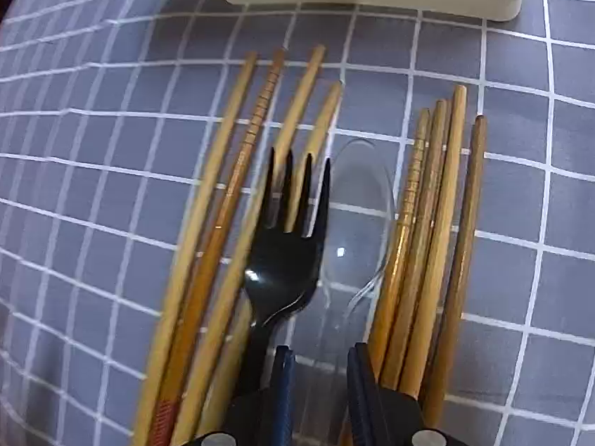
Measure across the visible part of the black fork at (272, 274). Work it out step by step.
Actual span ≈ 2.9 cm
Edges: (244, 270), (317, 282)
Span in pixels = √((317 − 244)² + (282 − 270)²) = 74 px
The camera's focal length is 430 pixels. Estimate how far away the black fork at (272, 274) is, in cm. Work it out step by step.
Depth = focal length × actual span / span in pixels = 430 × 2.9 / 74 = 16.9 cm
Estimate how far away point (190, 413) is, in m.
0.169
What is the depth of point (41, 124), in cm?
22.7
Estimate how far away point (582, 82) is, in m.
0.151
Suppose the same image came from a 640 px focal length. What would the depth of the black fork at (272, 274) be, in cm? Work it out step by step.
Depth = focal length × actual span / span in pixels = 640 × 2.9 / 74 = 25.1 cm
